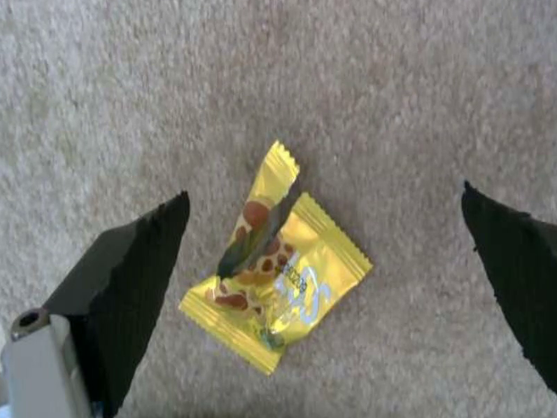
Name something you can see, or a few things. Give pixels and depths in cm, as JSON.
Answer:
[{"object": "floor", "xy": [383, 58], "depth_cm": 12.8}, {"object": "yellow wrapper", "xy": [276, 289], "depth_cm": 15.1}]

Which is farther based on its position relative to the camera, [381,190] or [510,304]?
[381,190]

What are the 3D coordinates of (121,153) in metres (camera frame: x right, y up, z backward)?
(-0.082, 0.022, -0.185)

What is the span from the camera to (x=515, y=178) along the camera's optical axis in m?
0.123

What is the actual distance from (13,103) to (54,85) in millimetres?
33

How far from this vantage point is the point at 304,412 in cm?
19.5

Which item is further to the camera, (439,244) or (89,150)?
(89,150)

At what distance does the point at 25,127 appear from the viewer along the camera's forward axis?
202 millimetres

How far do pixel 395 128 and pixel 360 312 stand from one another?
69 millimetres

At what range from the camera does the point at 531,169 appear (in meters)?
0.121

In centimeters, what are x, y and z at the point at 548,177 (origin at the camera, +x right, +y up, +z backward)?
(10.1, 0.9, -12.0)

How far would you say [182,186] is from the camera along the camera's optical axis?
17.8 centimetres

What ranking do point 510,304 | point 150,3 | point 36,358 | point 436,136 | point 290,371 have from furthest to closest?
point 290,371
point 150,3
point 436,136
point 510,304
point 36,358

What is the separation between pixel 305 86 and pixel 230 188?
0.175ft

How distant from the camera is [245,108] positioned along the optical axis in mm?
153

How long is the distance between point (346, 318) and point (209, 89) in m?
0.105

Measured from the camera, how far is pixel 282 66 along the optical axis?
0.466ft

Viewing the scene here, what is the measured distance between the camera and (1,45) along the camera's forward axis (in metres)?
0.191
